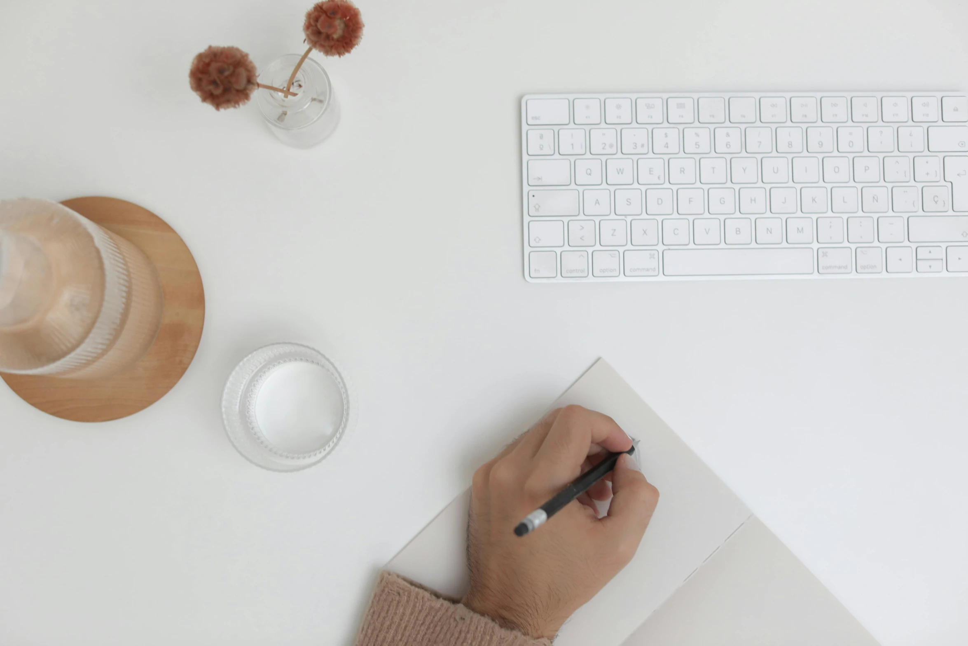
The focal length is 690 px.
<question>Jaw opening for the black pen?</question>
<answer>about 7 millimetres</answer>
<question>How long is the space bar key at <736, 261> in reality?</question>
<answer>about 92 millimetres</answer>
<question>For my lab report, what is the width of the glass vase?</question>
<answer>about 44 millimetres</answer>
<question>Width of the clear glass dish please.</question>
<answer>about 77 millimetres</answer>
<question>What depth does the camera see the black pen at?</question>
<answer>about 373 millimetres</answer>
